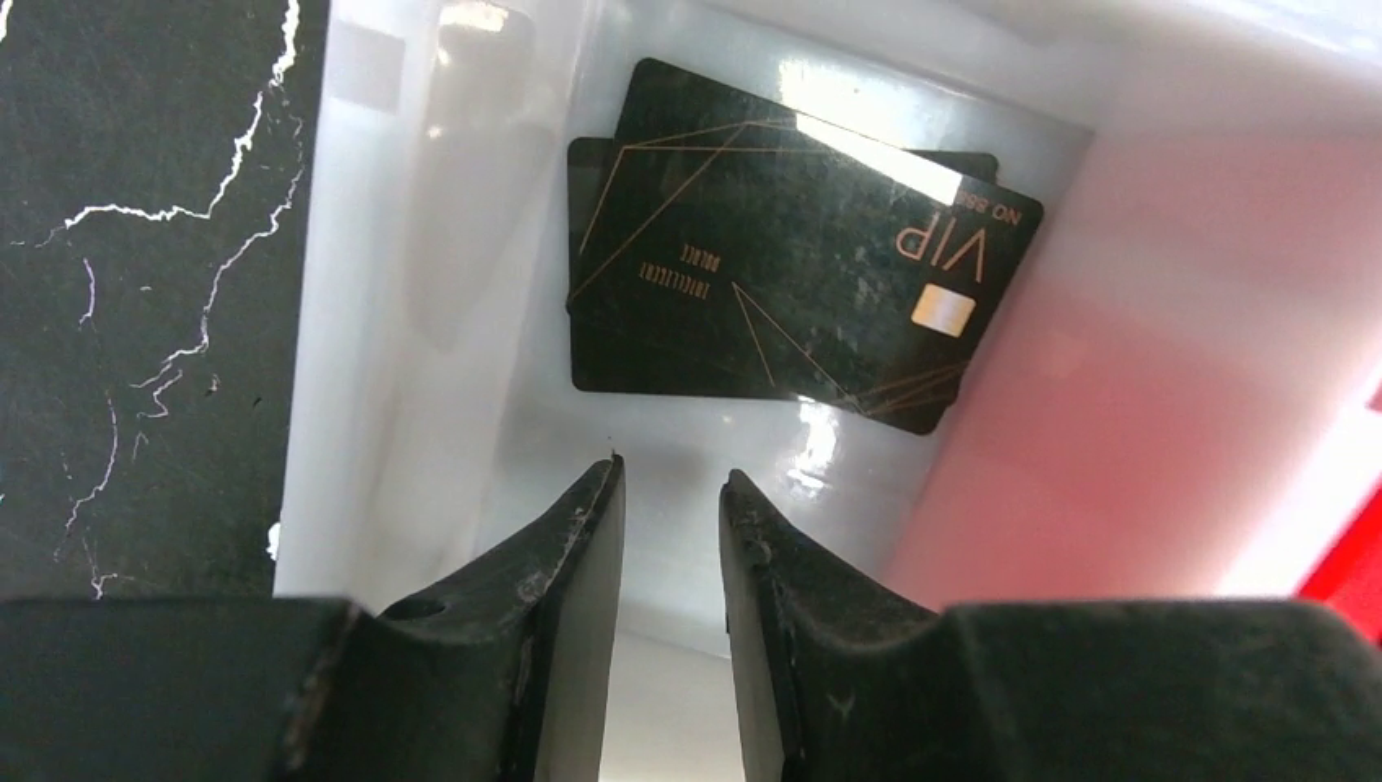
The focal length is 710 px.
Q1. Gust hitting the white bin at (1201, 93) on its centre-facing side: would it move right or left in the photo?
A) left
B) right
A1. B)

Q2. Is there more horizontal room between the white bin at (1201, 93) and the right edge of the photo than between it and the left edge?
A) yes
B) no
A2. B)

